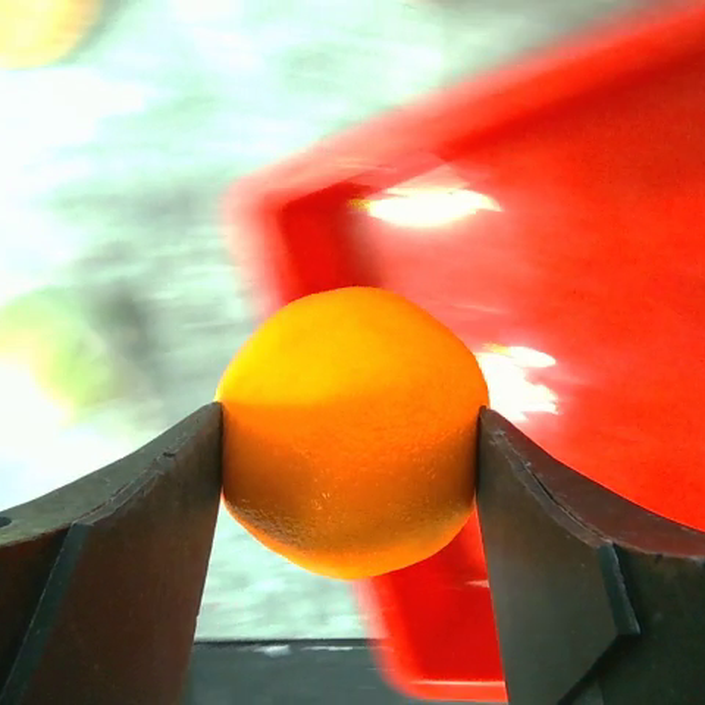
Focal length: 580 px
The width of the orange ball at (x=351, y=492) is 0.06 m.
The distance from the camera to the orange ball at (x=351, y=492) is 0.12 m.
